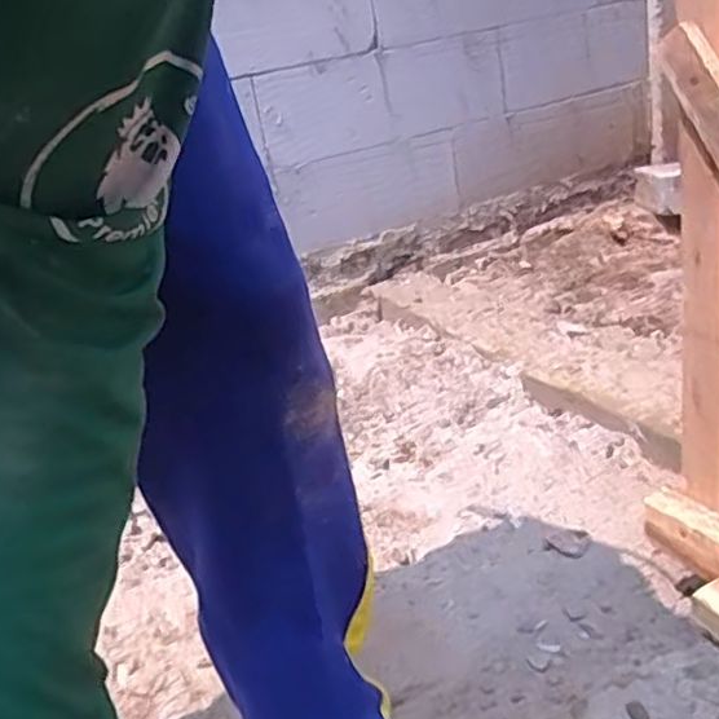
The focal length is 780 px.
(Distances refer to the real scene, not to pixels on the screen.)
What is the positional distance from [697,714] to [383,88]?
1.367m

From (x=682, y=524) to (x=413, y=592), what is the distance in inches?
13.21

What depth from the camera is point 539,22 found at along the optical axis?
1.770 metres

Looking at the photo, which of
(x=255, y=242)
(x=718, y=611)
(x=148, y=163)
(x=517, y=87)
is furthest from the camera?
(x=517, y=87)

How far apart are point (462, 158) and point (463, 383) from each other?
667mm

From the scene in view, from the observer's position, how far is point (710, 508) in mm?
818

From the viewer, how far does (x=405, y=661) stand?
0.884 metres

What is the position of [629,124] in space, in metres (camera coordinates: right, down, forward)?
(0.703, -0.616, 1.974)

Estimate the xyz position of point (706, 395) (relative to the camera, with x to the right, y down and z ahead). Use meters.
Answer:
(0.344, 0.031, 0.774)

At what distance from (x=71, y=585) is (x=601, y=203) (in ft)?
6.409

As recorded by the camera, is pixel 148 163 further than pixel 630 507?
No

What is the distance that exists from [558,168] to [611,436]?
3.283ft

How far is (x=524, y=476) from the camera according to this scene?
116.1 cm

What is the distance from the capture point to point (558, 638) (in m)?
0.888

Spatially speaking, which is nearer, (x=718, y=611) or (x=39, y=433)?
(x=39, y=433)

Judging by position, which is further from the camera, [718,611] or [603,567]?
[603,567]

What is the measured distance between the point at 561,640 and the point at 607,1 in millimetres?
1523

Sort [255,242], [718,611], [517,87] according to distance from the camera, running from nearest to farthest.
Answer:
[255,242] < [718,611] < [517,87]

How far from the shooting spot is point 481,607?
3.119ft

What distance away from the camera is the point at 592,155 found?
1984 millimetres

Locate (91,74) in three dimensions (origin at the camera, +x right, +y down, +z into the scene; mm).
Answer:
(-75, -81, 216)

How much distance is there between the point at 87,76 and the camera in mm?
215

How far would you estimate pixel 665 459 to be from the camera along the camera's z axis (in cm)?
111.0
